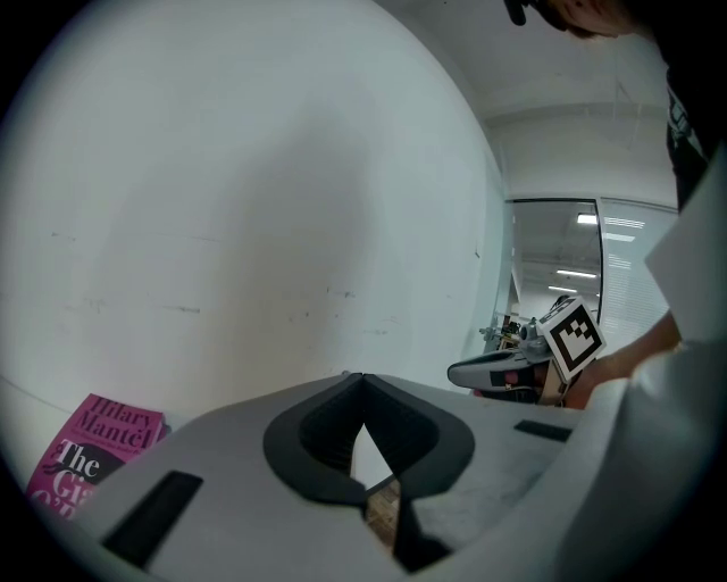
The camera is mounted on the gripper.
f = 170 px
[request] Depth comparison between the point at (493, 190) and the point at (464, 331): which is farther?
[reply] My answer is the point at (493, 190).
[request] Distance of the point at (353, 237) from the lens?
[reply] About 34.2 centimeters.
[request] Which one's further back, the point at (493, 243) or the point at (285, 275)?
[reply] The farther one is the point at (493, 243).
